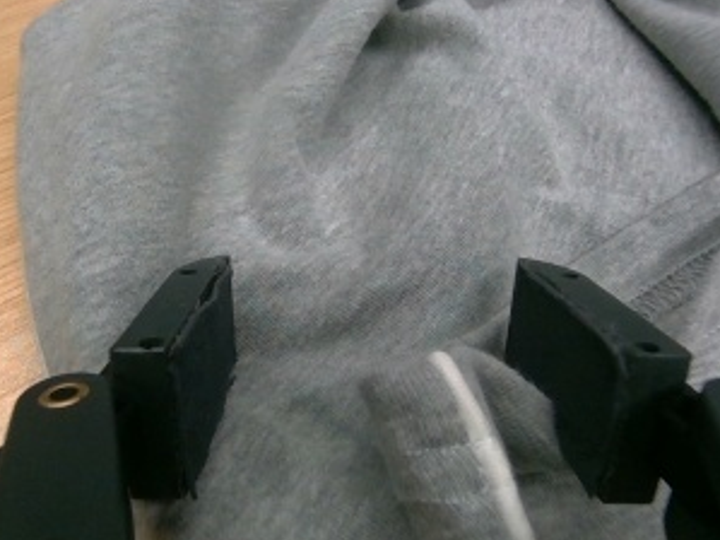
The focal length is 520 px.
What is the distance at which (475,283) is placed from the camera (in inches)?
4.04

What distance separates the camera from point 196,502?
7.8cm

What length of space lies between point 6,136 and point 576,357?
0.490 ft

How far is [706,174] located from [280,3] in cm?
12.2

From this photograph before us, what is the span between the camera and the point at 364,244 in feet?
0.341

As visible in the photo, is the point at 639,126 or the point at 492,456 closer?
the point at 492,456

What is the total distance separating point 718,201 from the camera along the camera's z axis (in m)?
0.120

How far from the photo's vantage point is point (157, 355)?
64mm

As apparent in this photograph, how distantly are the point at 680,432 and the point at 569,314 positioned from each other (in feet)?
0.066

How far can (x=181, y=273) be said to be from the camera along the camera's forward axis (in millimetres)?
87

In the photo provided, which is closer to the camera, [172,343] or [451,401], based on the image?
[172,343]

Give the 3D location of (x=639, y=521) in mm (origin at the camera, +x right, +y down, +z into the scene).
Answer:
(43, 39, 83)

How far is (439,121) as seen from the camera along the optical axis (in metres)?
0.133

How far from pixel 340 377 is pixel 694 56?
0.147 metres

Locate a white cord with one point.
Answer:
[477,437]

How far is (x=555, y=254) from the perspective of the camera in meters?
0.109

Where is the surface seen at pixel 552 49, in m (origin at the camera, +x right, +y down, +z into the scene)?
(0.059, -0.068, 0.165)

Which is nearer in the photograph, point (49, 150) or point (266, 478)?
point (266, 478)
